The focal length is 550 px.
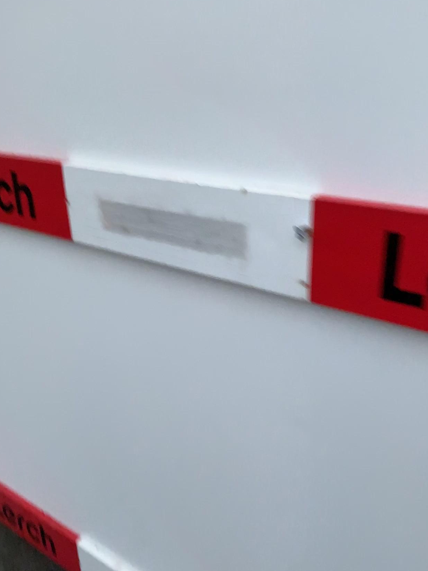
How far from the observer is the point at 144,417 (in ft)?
3.68

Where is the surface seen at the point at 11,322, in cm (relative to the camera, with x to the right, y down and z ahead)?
(-48, 9, 132)

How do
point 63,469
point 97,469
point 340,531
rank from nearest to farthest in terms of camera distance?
1. point 340,531
2. point 97,469
3. point 63,469

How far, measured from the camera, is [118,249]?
0.97 metres

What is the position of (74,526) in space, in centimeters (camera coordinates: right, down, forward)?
(-37, 63, 147)

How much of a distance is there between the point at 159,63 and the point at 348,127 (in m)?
0.31

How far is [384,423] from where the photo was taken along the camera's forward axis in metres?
0.77

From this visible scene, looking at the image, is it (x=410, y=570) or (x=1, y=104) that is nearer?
(x=410, y=570)

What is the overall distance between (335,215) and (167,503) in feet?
2.52

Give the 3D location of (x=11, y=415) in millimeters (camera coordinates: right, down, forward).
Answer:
(-539, 347, 1486)

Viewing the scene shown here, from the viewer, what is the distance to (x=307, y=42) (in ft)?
2.14

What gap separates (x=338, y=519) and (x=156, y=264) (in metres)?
0.50

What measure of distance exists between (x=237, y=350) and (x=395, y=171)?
391 mm

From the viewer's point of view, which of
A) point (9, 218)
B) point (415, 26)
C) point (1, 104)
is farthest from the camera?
point (9, 218)

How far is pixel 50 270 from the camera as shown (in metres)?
1.15

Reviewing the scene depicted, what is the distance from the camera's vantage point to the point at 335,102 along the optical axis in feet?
2.16

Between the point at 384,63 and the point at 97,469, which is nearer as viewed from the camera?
the point at 384,63

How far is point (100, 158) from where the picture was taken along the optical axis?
94 centimetres

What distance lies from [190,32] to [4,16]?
43cm

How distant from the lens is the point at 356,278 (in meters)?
0.70

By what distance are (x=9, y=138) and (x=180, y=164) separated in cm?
43

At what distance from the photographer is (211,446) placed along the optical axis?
1021 millimetres

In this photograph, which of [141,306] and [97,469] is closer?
[141,306]
